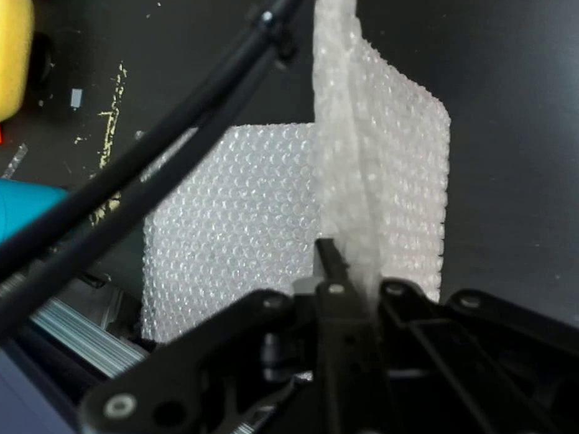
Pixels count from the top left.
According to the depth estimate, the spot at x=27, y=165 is 54.2 cm from the camera.
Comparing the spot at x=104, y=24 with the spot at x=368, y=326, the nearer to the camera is the spot at x=368, y=326.
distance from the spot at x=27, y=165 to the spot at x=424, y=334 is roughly 57.2 cm
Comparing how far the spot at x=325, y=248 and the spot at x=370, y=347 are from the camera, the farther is the spot at x=325, y=248.
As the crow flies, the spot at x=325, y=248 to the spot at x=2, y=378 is 39.0 cm.
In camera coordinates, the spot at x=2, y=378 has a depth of 40.0 cm.
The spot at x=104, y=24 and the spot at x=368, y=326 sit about 49.3 cm from each other.
